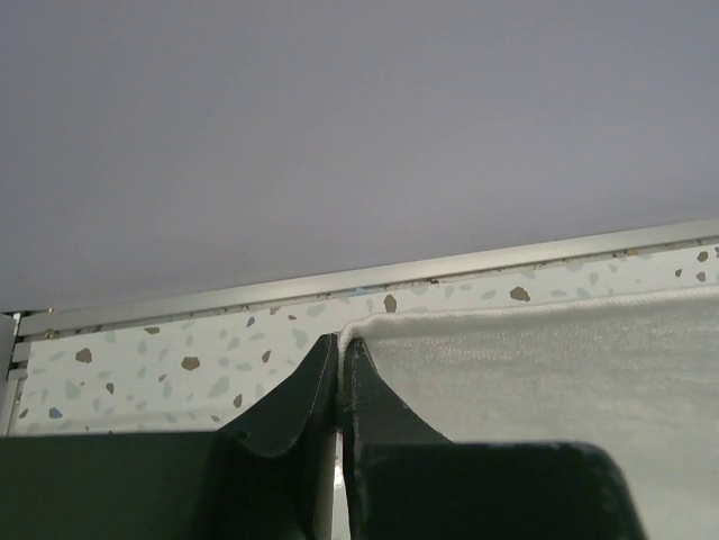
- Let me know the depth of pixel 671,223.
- I'd say 45 centimetres.
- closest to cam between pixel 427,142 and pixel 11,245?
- Pixel 427,142, it seems.
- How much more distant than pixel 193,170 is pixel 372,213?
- Close to 8 centimetres.
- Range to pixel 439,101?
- It's roughly 27 centimetres from the lens.
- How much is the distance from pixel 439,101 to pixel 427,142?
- Estimated: 4 centimetres.
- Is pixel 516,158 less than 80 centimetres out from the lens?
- yes
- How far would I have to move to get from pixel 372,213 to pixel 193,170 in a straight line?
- Roughly 14 centimetres.
